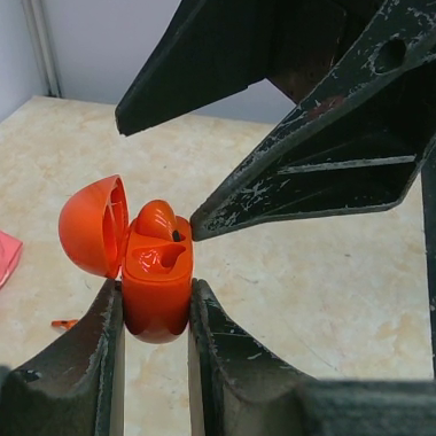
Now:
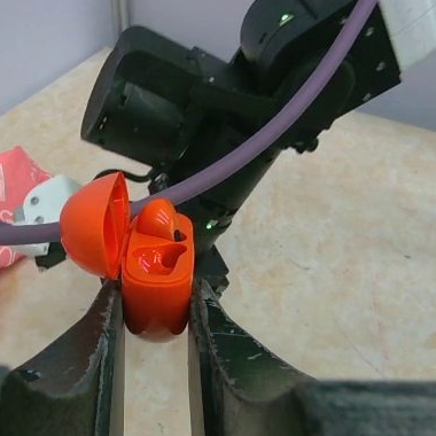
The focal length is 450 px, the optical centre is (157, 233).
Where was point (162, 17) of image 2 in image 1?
[86, 61]
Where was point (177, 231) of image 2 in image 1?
moved
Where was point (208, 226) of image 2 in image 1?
hidden
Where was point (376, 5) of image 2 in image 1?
moved
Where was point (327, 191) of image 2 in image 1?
hidden
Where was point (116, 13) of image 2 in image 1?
[41, 63]
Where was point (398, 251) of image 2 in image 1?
[338, 252]
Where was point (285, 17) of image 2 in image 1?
moved
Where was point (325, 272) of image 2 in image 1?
[273, 282]
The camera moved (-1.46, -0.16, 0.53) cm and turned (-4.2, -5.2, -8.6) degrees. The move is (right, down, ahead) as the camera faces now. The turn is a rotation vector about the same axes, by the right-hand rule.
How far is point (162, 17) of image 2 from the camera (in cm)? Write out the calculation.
Same point in image 1: (86, 61)
Lens distortion: small
Corrected for the turn = (86, 61) rotated by (4.2, 5.2, 8.6) degrees = (155, 18)
Parallax in x = 155 - 162 = -7 px, too small to triangulate
Estimated depth: about 85.6 cm
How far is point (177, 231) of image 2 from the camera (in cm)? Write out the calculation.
Same point in image 1: it moved, so can't triangulate
Estimated depth: about 14.0 cm
